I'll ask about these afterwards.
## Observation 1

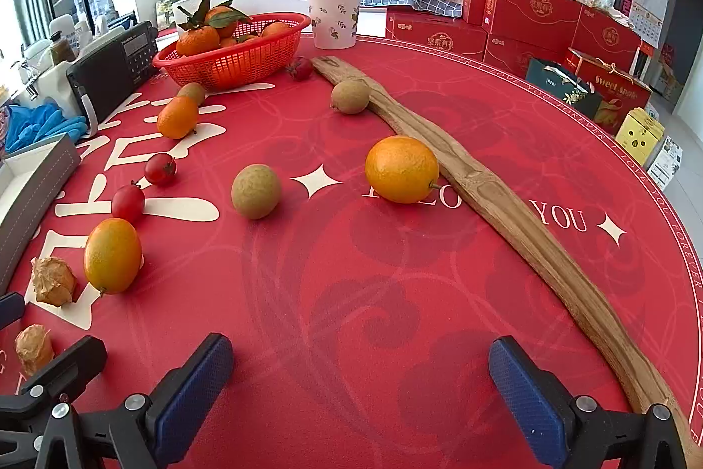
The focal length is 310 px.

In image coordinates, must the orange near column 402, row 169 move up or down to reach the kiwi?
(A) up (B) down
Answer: A
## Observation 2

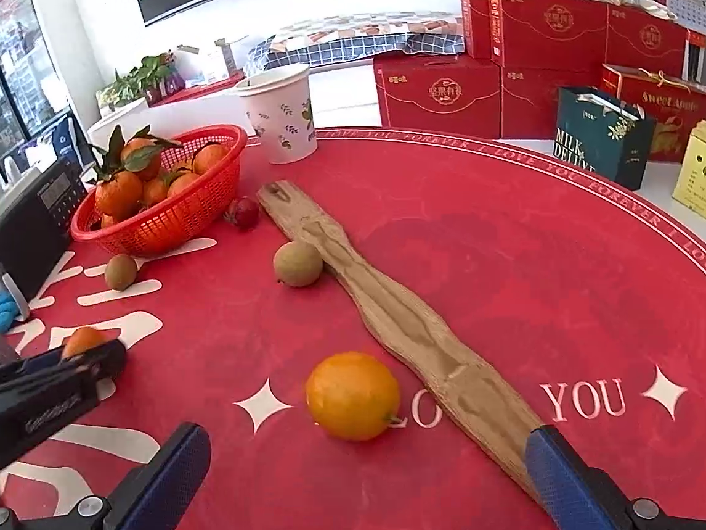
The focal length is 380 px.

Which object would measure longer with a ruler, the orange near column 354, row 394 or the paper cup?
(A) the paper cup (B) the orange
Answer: A
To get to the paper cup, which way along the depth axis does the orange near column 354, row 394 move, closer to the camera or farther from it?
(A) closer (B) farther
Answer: B
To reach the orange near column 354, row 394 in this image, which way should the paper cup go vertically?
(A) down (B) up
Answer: A
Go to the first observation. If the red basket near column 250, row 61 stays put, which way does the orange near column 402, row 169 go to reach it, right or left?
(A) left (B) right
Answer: A
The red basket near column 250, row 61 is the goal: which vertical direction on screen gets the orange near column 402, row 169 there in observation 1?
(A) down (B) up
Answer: B
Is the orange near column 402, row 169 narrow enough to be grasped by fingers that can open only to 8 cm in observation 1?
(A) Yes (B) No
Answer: A
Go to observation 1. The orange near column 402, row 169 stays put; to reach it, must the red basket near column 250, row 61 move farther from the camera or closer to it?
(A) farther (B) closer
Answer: B
